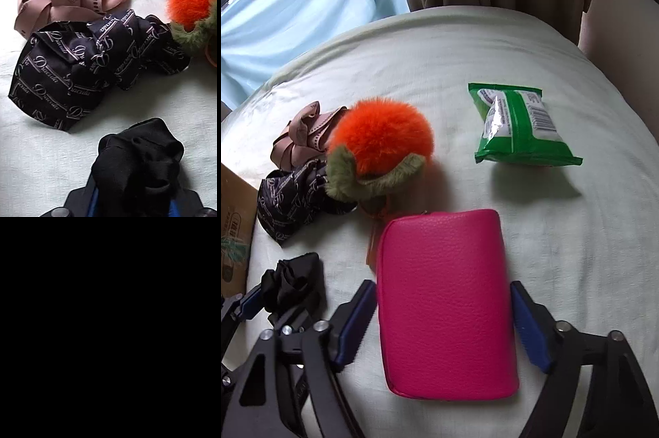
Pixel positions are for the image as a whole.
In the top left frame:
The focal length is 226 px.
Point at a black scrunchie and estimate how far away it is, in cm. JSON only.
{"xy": [137, 165], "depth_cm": 9.6}
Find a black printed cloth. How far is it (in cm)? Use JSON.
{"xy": [82, 70], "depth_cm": 12.2}
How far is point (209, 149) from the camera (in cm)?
12.3
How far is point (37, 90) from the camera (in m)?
0.129
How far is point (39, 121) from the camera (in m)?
0.144
